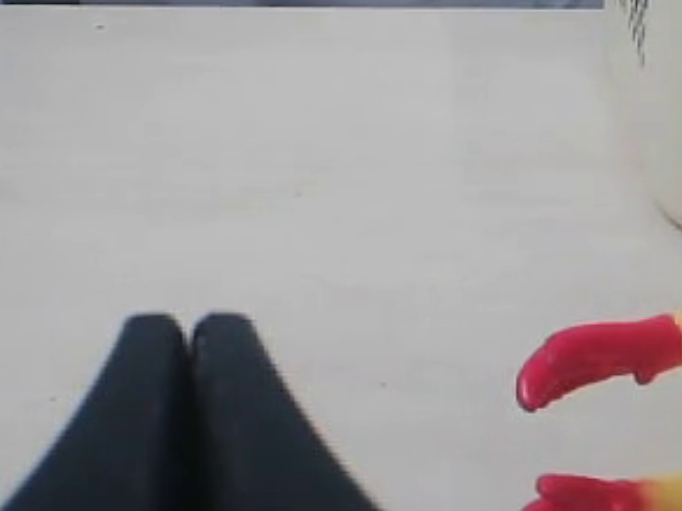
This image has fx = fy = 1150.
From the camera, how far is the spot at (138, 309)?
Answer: approximately 45.5 cm
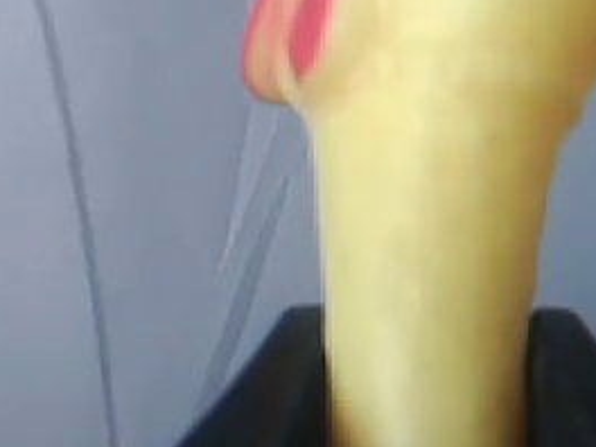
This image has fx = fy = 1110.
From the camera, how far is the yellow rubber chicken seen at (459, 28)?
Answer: approximately 10.0 cm
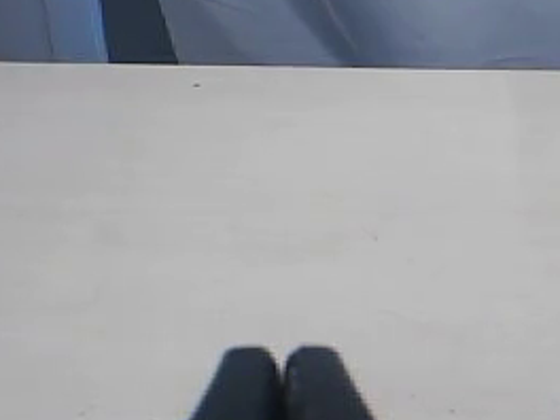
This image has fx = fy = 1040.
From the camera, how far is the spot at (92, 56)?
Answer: approximately 116.9 cm
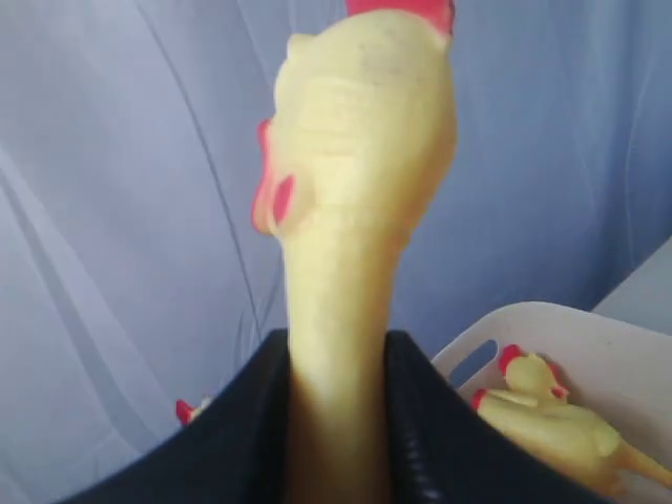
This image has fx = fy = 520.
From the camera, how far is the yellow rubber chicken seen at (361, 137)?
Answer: approximately 10.2 cm
